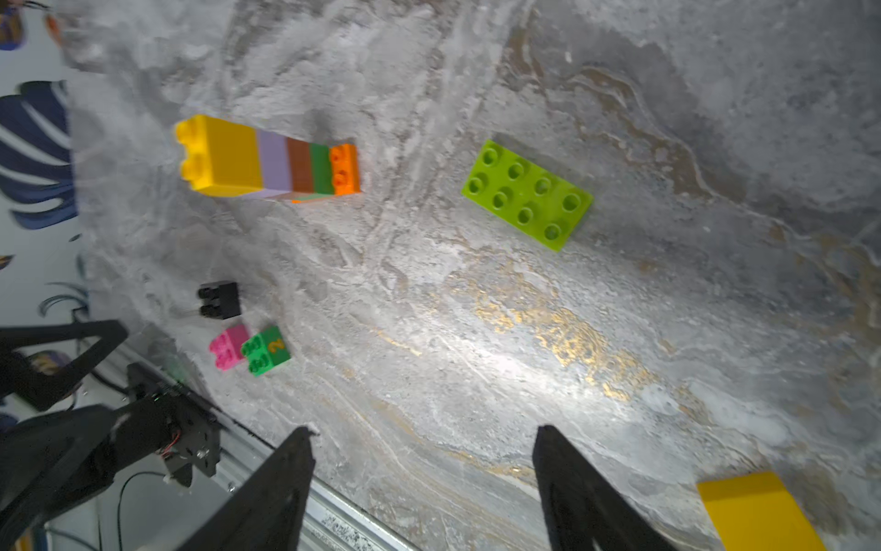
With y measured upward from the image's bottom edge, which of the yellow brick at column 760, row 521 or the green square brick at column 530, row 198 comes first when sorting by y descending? the green square brick
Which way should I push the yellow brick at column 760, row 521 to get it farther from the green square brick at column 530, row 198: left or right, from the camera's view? right
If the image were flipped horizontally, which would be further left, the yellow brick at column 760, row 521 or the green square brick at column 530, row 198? the yellow brick
